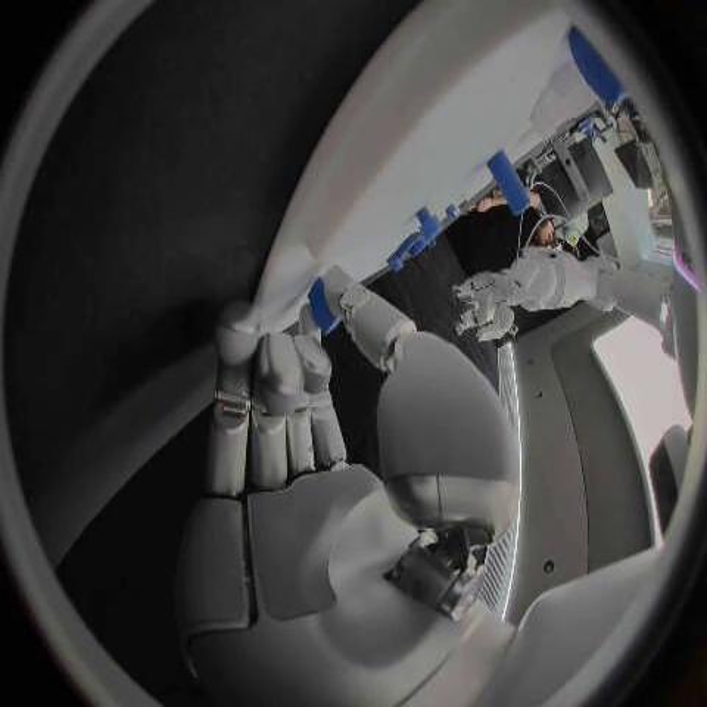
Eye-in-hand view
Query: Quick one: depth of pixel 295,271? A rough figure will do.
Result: 97 millimeters
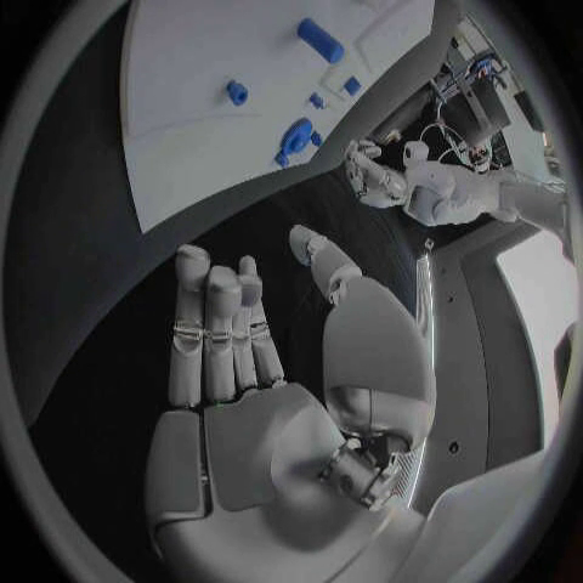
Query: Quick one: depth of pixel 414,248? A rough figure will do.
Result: 2377 millimeters
